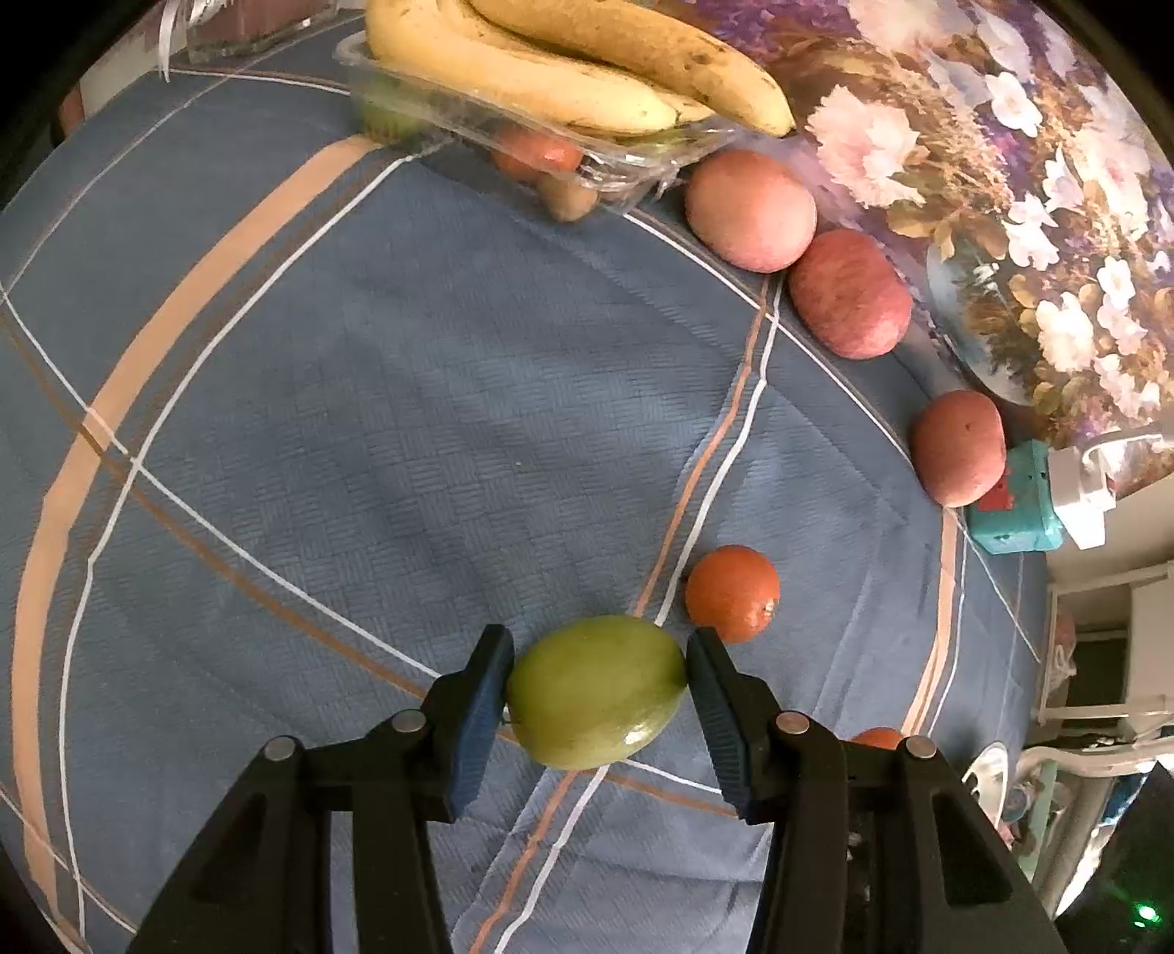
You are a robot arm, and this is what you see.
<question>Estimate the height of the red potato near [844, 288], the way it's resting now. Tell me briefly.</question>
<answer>As it sits, the red potato near [844, 288] is 51mm tall.</answer>
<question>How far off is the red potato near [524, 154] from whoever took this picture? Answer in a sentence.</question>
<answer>Looking through the camera, the red potato near [524, 154] is about 143mm away.</answer>
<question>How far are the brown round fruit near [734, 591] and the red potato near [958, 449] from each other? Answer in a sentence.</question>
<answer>The actual distance between the brown round fruit near [734, 591] and the red potato near [958, 449] is close to 206mm.</answer>
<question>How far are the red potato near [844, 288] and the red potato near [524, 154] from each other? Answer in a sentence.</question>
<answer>The distance separating the red potato near [844, 288] and the red potato near [524, 154] is roughly 174mm.</answer>
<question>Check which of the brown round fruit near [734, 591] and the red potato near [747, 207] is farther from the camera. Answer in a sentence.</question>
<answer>Of the brown round fruit near [734, 591] and the red potato near [747, 207], the more remote from the camera is the red potato.</answer>
